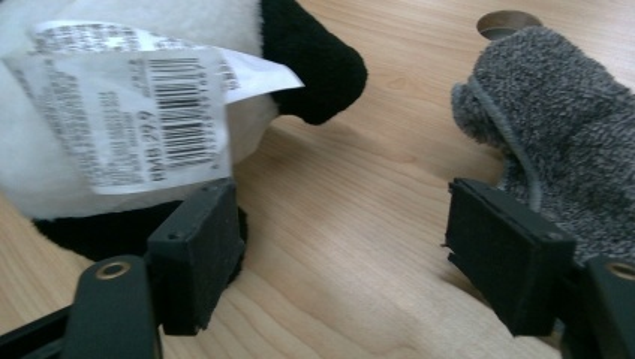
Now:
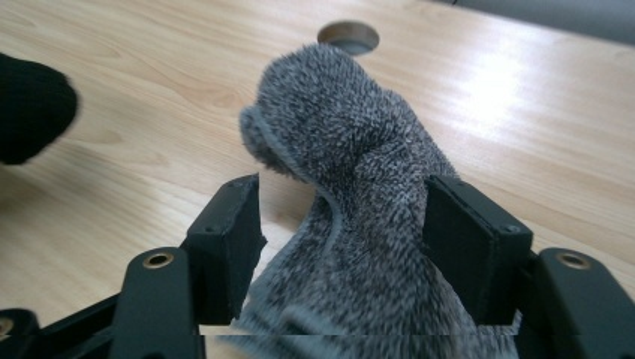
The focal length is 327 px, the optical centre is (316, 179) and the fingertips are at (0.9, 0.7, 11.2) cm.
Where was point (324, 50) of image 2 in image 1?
[545, 31]
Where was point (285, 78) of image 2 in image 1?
[512, 56]
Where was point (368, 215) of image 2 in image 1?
[591, 177]
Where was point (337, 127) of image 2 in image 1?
[564, 99]
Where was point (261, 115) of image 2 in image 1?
[482, 89]
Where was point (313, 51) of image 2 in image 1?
[536, 33]
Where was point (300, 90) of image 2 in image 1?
[526, 66]
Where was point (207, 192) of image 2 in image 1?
[395, 158]
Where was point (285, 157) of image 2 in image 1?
[501, 125]
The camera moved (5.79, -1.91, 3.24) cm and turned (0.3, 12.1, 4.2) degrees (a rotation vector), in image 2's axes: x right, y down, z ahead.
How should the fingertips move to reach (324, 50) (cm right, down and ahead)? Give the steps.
Match in image 1: (545, 31)
Lens distortion: small
Without the rotation = (545, 31) rotated by (-0.3, -12.1, -4.2) degrees = (444, 37)
Shift in x = 444 - 324 = 120 px
Pixels from centre = 444 - 316 = 128 px
Depth = (focal length · move right - pixels from centre · move ahead) / shift = (327 · 5.79 - 128 · 3.24) / 120 = (1893.33 - 414.72) / 120 = 1478.61 / 120 = 12.3 cm
Right of the camera = (x - centre x) · depth / focal length = (324 - 316) · 12.3 / 327 = 0.3 cm
Down from the camera = (y - centre y) · depth / focal length = (50 - 179) · 12.3 / 327 = -4.9 cm
From the fingertips = (right, down, depth) - fingertips = (0.3, -4.9, 12.3) - (0.9, 0.7, 11.2) = (-0.6, -5.6, 1.1) cm
Between the fingers? no
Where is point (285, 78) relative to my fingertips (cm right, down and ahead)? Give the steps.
Match in image 1: (512, 56)
Lens distortion: small
Without the rotation = (512, 56) rotated by (-0.3, -12.1, -4.2) degrees = (419, 59)
Shift in x = 419 - 285 = 134 px
Pixels from centre = 419 - 316 = 103 px
Depth = (focal length · move right - pixels from centre · move ahead) / shift = (327 · 5.79 - 103 · 3.24) / 134 = (1893.33 - 333.72) / 134 = 1559.61 / 134 = 11.6 cm
Right of the camera = (x - centre x) · depth / focal length = (285 - 316) · 11.6 / 327 = -1.1 cm
Down from the camera = (y - centre y) · depth / focal length = (78 - 179) · 11.6 / 327 = -3.6 cm
From the fingertips = (right, down, depth) - fingertips = (-1.1, -3.6, 11.6) - (0.9, 0.7, 11.2) = (-2.0, -4.3, 0.4) cm
Between the fingers? no
